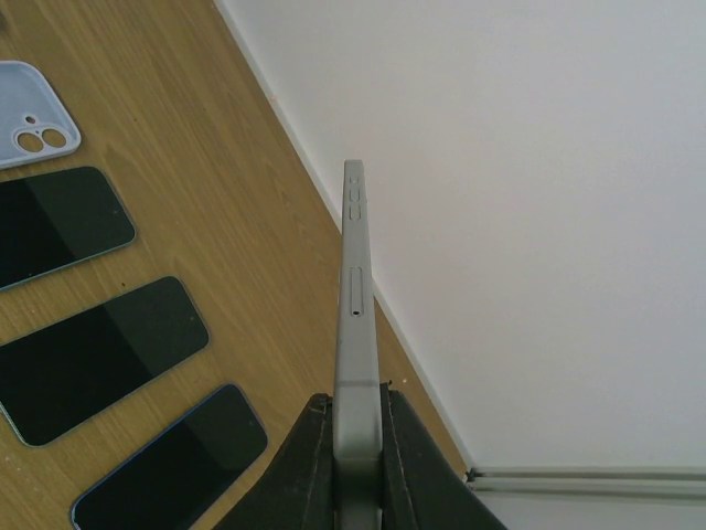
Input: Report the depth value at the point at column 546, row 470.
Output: Roughly 599mm from the viewpoint.
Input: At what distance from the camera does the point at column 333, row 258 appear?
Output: The camera is 544mm from the point at column 333, row 258.
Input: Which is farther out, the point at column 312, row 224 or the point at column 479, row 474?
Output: It's the point at column 479, row 474.
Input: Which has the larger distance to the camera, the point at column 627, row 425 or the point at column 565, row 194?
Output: The point at column 627, row 425, by depth.
